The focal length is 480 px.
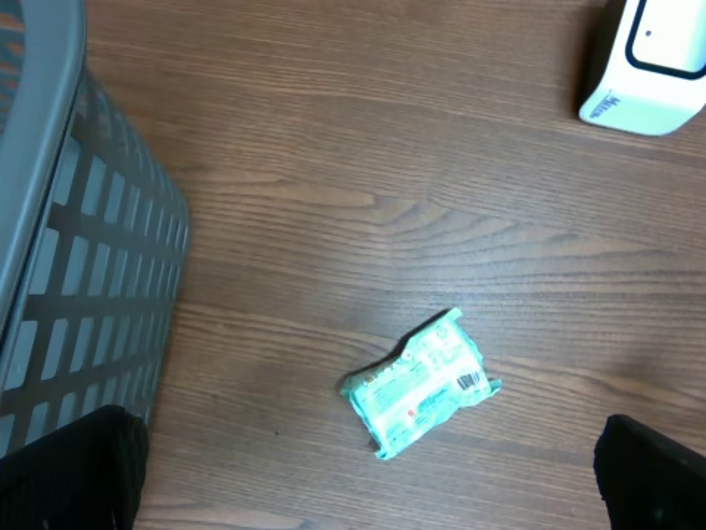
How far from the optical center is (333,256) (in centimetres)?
42.2

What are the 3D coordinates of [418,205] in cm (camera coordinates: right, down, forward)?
(5.9, -5.3, 42.7)

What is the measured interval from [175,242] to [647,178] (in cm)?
41.4

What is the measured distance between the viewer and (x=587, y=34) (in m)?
0.44

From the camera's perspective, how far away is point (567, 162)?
0.43 m

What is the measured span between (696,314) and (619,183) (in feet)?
0.45

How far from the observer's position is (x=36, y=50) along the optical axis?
142 mm

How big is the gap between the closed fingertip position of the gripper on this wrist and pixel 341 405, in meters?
0.33

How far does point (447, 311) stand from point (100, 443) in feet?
1.17

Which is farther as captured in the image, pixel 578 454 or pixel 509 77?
pixel 509 77

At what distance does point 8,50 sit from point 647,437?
0.31 m

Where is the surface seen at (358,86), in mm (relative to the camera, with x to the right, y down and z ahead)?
(5, -164, 438)

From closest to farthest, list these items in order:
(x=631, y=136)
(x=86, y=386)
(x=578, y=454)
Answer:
1. (x=86, y=386)
2. (x=578, y=454)
3. (x=631, y=136)

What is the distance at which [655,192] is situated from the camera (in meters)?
0.43

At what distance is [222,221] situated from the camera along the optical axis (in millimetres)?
424

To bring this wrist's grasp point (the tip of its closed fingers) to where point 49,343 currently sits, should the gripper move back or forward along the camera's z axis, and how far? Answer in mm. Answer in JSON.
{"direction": "forward", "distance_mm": 102}

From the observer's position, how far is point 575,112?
43.7cm

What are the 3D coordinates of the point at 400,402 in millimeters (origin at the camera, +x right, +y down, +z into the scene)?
(38, 110, 380)

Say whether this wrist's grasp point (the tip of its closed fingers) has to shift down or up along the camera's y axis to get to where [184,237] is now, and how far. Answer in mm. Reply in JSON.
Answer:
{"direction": "up", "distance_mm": 56}

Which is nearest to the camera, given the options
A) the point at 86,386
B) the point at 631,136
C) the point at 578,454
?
the point at 86,386

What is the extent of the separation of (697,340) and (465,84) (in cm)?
31.4

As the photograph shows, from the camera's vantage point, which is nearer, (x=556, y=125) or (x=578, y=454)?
(x=578, y=454)

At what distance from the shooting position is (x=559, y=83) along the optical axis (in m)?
0.44

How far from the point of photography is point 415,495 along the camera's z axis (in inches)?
15.86

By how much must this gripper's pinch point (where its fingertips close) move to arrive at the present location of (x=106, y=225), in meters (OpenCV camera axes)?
(-0.119, -0.053, 0.134)

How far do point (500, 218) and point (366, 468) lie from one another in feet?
0.81
